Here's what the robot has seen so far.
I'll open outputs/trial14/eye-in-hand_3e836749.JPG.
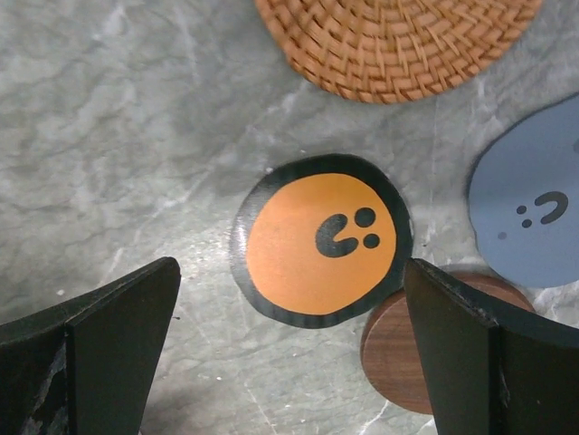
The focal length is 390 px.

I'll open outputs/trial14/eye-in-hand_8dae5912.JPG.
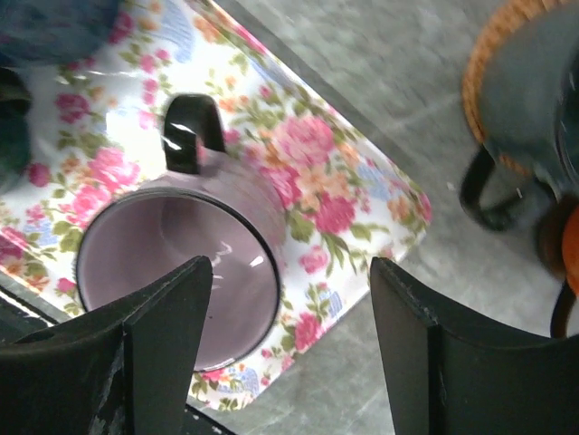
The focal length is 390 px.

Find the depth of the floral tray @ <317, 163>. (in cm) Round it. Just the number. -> 24
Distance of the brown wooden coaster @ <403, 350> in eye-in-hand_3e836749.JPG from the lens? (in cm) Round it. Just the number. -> 20
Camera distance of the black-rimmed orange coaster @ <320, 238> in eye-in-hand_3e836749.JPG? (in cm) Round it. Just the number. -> 18
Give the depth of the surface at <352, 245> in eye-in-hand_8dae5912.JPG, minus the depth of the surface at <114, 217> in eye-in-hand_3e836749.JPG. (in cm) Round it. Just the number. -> 6
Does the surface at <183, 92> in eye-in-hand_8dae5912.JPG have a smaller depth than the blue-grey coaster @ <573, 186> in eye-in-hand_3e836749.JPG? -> no
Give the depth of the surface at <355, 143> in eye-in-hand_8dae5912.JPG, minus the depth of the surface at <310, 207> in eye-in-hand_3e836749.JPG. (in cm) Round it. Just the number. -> 5
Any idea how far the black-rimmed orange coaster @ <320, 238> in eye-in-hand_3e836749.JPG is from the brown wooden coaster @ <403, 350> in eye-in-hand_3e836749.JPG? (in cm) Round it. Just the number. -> 8
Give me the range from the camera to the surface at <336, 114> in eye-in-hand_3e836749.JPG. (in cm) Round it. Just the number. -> 16
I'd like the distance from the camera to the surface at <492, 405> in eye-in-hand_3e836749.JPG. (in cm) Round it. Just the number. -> 8
